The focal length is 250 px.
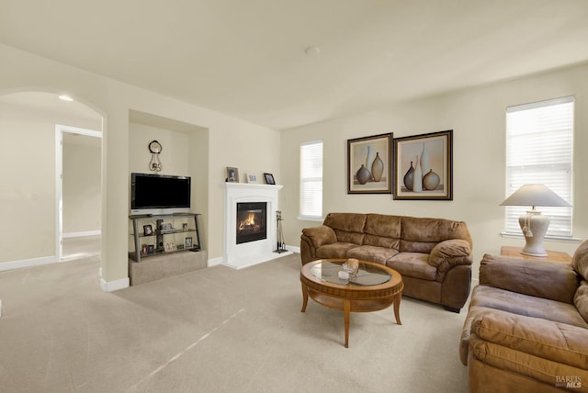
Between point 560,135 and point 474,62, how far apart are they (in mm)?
1377

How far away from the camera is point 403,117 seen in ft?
13.3

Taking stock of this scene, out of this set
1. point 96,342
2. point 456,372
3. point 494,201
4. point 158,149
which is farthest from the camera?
point 158,149

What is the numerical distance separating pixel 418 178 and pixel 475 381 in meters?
3.11

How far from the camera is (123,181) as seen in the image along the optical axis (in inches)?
131

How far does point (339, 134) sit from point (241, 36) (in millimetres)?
2820

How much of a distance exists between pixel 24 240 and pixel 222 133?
12.2ft

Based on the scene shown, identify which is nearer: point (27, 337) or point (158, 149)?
point (27, 337)

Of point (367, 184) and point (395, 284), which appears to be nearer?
point (395, 284)

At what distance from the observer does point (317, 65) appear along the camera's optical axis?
2857 millimetres

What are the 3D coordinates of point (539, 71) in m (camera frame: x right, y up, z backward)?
(2.86, 1.46, -2.93)

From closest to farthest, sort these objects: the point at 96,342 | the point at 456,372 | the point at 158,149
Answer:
the point at 456,372
the point at 96,342
the point at 158,149

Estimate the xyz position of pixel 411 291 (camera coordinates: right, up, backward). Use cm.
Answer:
(137, -111, -296)

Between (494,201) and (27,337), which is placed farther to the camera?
(494,201)

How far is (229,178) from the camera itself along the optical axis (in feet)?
15.0

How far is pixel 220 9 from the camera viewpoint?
2008 mm

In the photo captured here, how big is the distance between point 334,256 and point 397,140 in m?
2.12

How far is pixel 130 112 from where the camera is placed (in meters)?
3.49

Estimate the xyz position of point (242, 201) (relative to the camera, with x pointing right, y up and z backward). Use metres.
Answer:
(-0.98, -0.10, -4.77)

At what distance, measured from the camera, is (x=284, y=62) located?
9.21 ft

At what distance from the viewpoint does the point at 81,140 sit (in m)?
6.45

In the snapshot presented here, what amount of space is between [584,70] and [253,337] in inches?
177

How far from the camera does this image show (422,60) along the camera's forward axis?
8.92 feet
